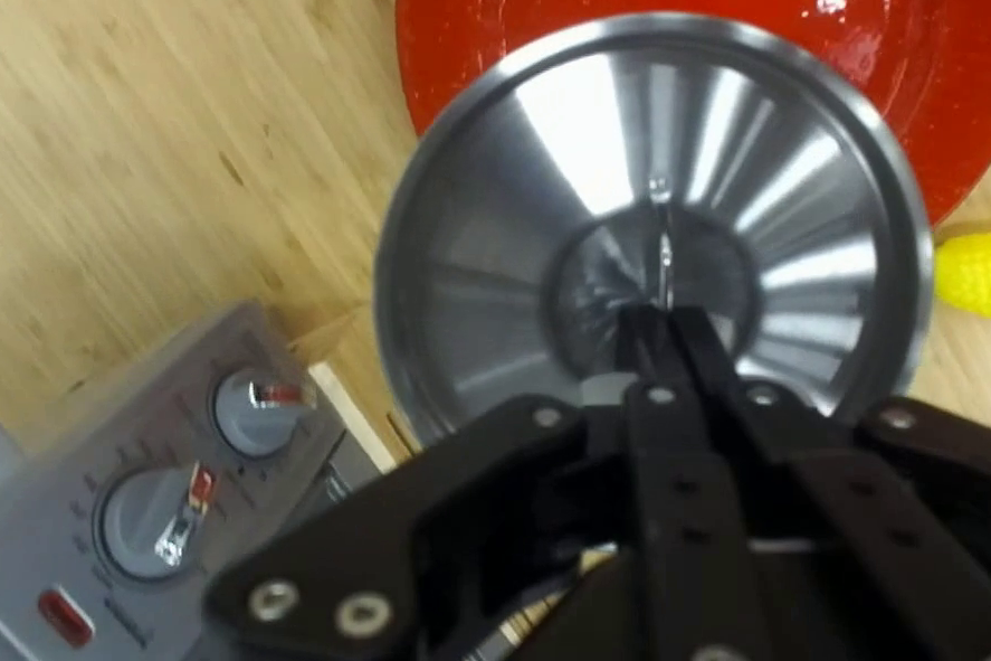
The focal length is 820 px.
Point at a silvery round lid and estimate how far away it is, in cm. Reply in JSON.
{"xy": [659, 167], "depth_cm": 17.9}
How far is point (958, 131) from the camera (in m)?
0.332
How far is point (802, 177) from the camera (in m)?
0.179
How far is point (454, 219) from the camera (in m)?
0.184
